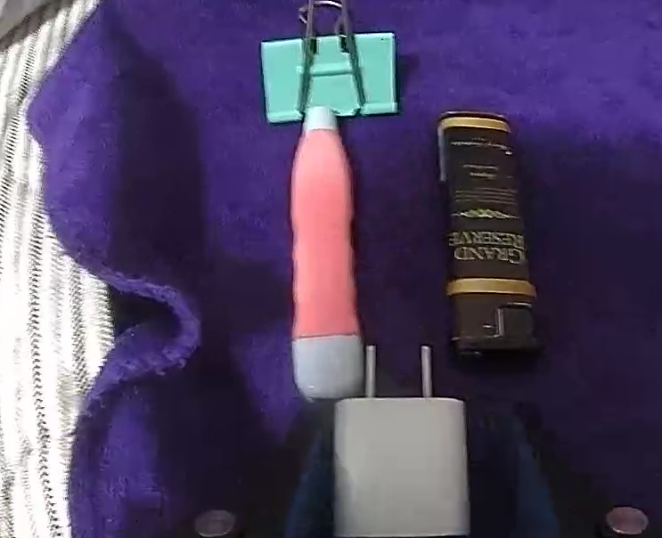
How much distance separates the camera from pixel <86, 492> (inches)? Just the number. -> 3.5
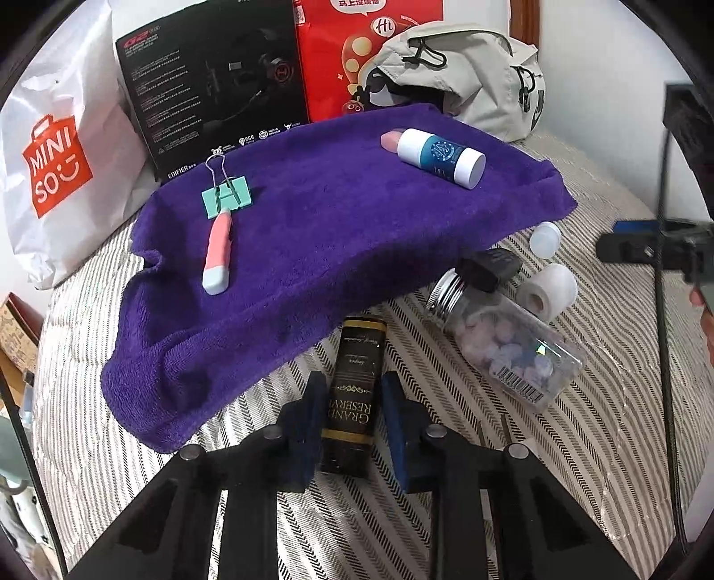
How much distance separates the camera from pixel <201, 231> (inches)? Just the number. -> 7.8
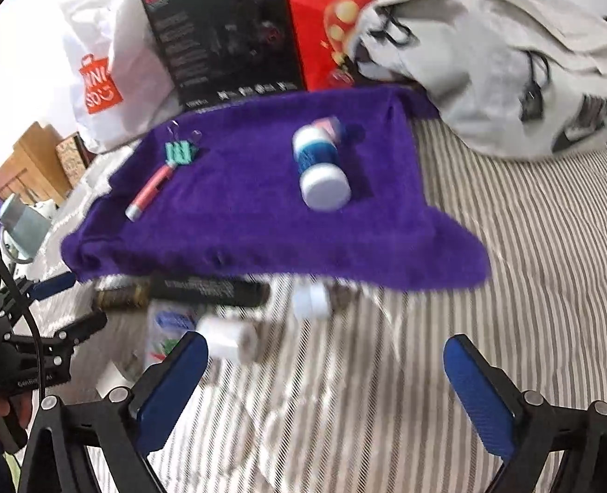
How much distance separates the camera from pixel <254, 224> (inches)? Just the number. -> 9.3
